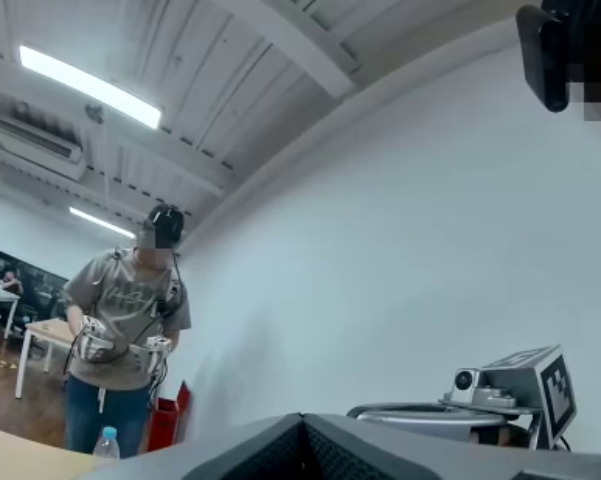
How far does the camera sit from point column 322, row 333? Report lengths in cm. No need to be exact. 88 cm.
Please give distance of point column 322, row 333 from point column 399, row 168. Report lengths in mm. 807 mm.
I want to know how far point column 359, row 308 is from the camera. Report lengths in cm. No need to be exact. 82 cm.
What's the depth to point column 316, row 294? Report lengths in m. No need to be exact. 1.02 m.
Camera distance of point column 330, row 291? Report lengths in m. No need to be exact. 0.97 m.
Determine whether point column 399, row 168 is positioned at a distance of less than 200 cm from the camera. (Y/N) Y.
